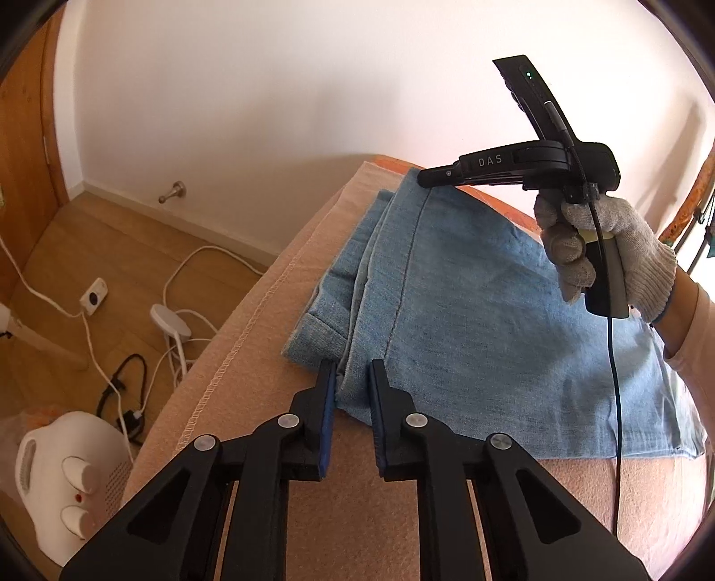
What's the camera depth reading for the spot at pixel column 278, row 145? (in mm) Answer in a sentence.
The scene depth at the spot at pixel column 278, row 145 is 439 millimetres.

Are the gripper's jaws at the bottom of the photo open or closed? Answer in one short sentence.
The gripper's jaws are partly open, with a gap between them.

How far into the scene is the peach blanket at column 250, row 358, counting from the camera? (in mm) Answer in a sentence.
From the viewpoint of this photo, the peach blanket at column 250, row 358 is 124 millimetres away.

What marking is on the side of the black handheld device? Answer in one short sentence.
It has the letters "DAS" on it in a light colour.

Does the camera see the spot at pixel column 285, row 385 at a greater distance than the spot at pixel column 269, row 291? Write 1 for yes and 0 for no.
0

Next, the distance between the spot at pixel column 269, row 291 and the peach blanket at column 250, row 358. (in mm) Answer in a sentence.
The spot at pixel column 269, row 291 and the peach blanket at column 250, row 358 are 45 millimetres apart.

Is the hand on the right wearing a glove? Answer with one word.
Yes

